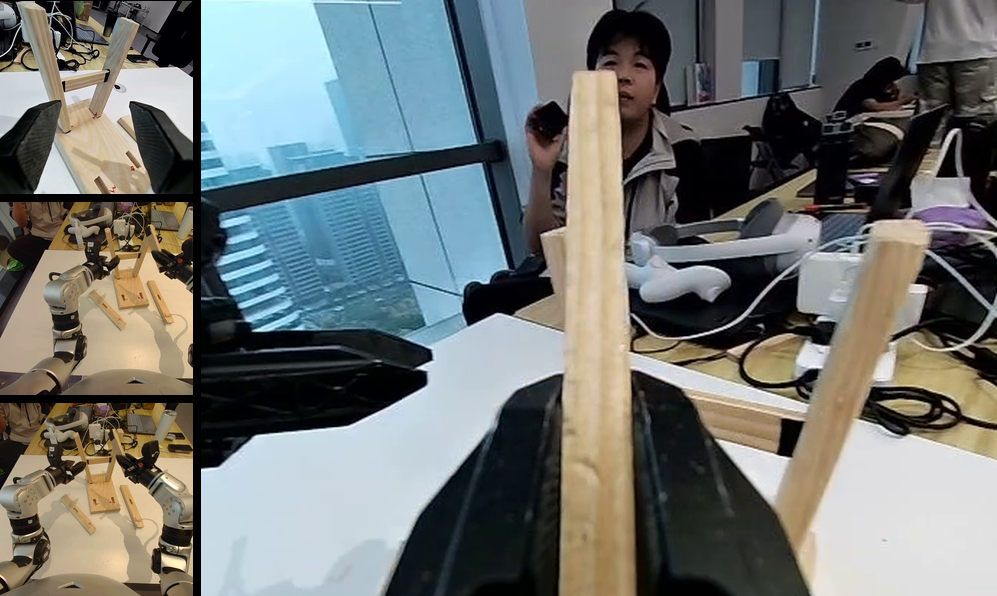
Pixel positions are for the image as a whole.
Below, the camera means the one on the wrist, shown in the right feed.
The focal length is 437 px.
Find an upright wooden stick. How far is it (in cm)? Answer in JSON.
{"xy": [595, 244], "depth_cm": 9.1}
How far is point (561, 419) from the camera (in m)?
0.07
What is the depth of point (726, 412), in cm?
25.0
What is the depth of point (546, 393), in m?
0.08
